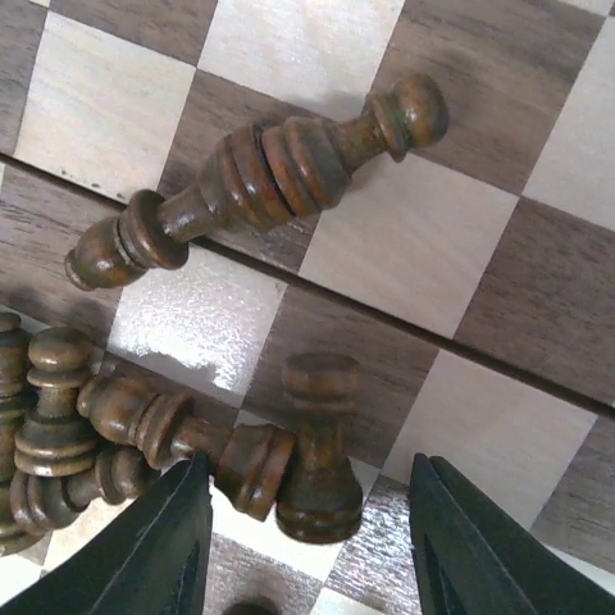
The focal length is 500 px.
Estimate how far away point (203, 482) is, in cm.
8.6
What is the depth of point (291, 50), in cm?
8.6
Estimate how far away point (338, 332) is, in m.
0.10
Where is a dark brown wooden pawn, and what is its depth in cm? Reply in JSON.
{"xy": [273, 176], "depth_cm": 7.6}
